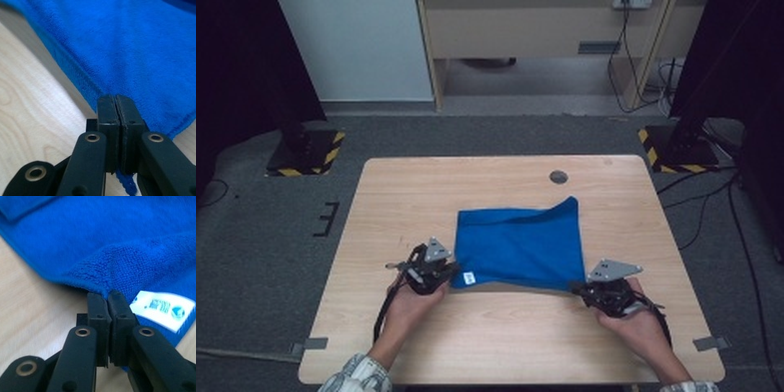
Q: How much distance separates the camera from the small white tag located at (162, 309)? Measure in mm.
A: Around 115 millimetres.
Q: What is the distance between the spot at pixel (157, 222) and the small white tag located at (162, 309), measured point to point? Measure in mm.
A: Best guess: 101 millimetres.
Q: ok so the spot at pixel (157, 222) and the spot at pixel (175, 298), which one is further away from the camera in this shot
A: Looks like the spot at pixel (157, 222).
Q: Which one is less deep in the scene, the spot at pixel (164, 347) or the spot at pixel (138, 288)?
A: The spot at pixel (164, 347), I think.
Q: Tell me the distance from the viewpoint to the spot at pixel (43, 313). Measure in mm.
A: Estimated at 129 millimetres.
